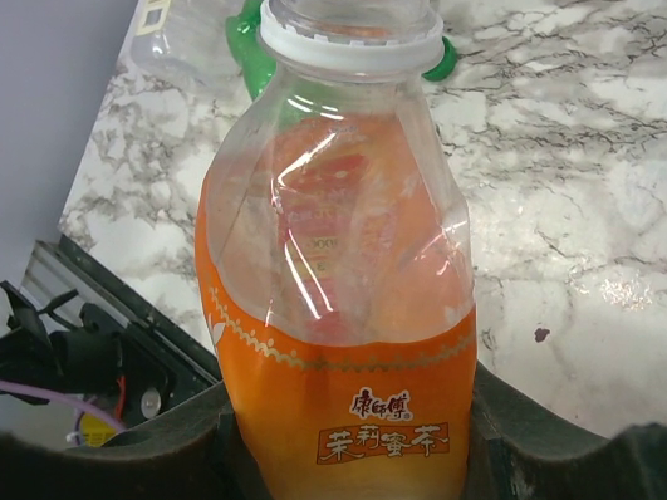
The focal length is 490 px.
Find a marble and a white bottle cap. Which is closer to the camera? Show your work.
Marble: pixel (611, 113), depth ~ 28.9 cm
White bottle cap: pixel (354, 57), depth ~ 9.2 cm
Comparison: 9.2 < 28.9
Closer to the camera: white bottle cap
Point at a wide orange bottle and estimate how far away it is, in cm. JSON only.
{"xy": [334, 274], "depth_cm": 9.1}
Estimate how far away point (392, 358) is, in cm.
8.9
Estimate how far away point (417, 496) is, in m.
0.102
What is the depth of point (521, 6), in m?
0.332
